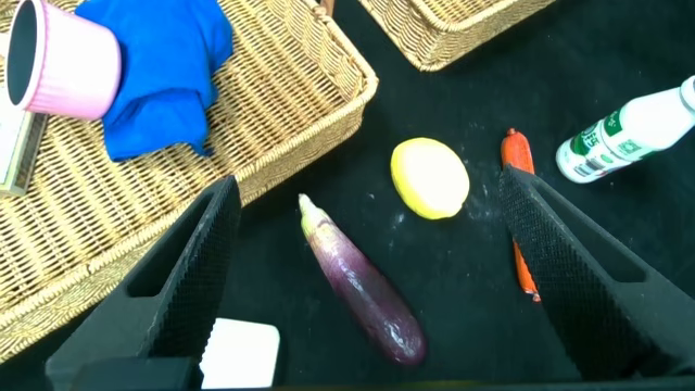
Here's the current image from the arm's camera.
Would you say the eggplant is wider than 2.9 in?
nope
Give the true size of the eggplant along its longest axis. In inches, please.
6.5 in
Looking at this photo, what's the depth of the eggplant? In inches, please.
11.3 in
